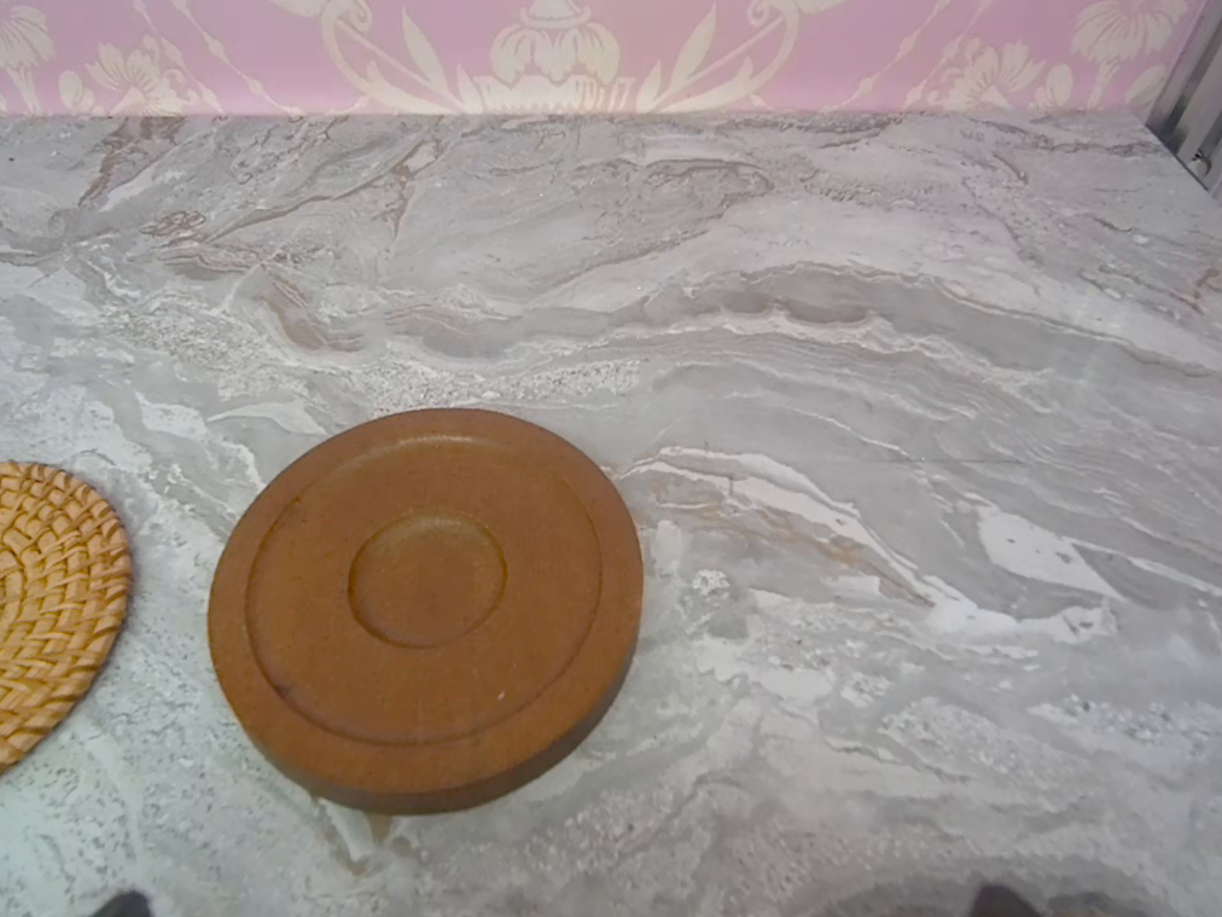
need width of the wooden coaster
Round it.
4 inches.
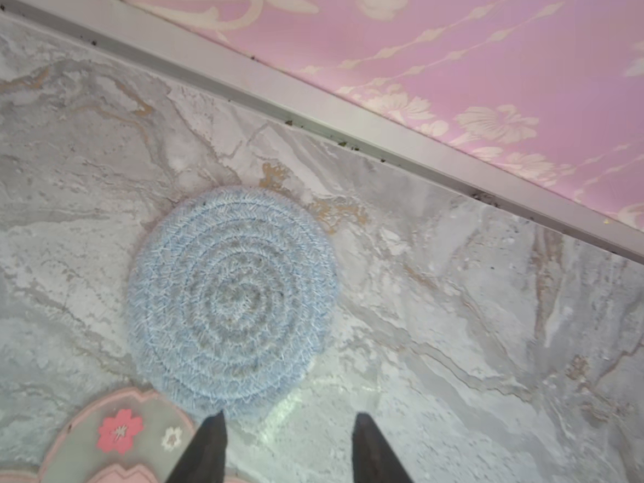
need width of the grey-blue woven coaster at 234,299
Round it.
4 inches.
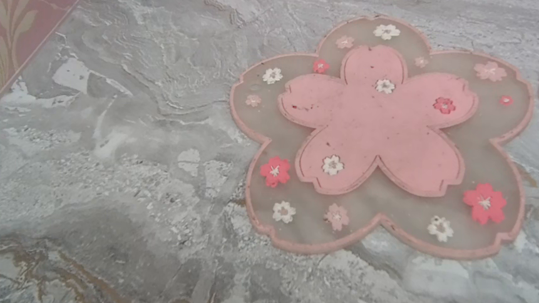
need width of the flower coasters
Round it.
5 inches.
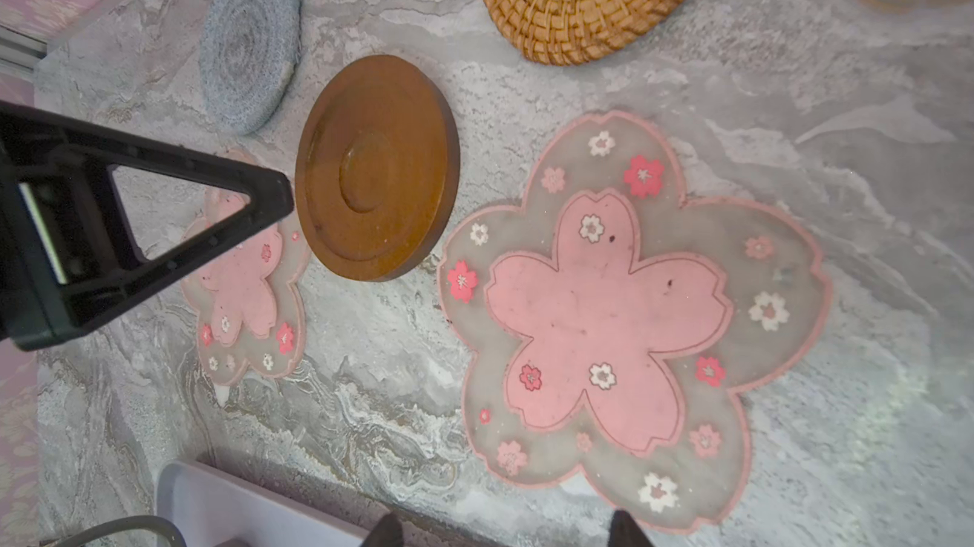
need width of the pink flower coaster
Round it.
6 inches.
